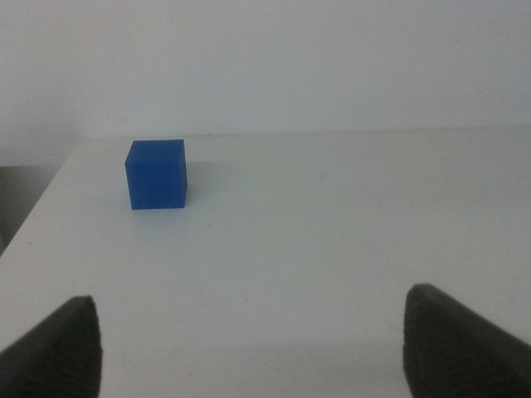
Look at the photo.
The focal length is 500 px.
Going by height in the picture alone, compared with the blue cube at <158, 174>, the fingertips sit lower.
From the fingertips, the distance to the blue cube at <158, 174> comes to 0.37 m.
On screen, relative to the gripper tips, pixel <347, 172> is higher.
